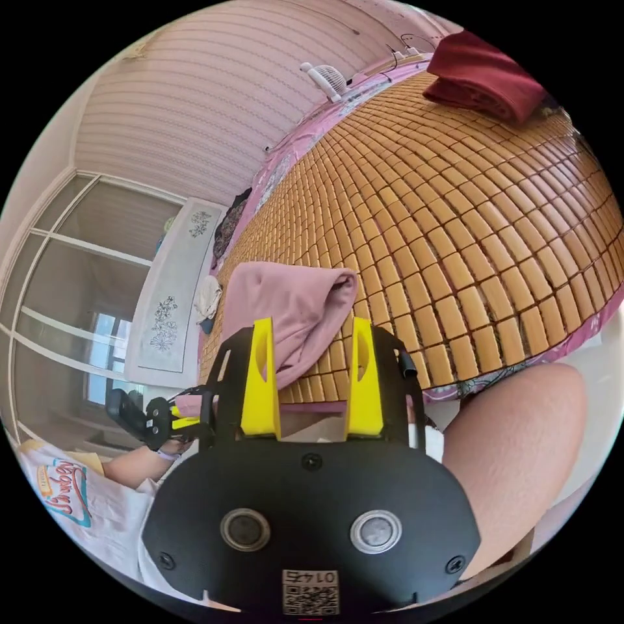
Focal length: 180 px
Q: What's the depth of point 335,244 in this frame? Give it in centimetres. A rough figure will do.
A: About 29 centimetres
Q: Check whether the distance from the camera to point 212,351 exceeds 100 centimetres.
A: No
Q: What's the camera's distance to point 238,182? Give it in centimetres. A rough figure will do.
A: About 147 centimetres
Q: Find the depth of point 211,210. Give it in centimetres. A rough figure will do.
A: About 155 centimetres
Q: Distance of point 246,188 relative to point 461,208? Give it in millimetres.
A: About 1928 millimetres
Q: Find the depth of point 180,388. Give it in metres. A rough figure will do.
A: About 1.00 metres
